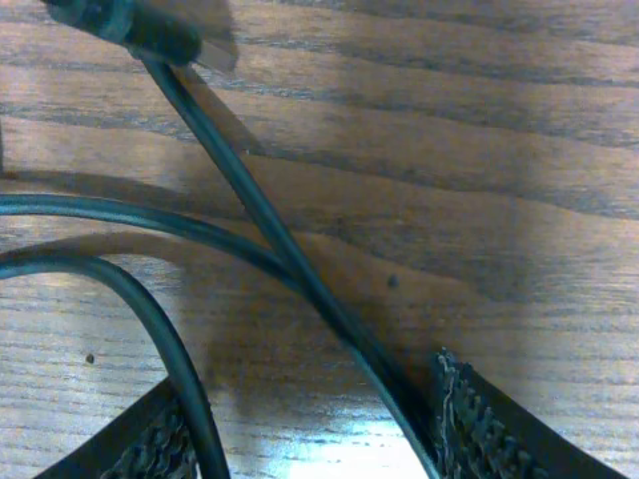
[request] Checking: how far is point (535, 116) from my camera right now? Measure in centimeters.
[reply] Approximately 9.2 cm.
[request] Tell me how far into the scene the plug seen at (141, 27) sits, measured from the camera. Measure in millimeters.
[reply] It's 79 mm away.
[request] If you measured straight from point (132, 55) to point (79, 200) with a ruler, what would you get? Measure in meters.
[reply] My estimate is 0.034 m.
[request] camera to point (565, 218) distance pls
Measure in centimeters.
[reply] That's 9.3 cm.
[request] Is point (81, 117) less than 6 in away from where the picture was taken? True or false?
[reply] true
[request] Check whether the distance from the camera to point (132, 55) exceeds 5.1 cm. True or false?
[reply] true
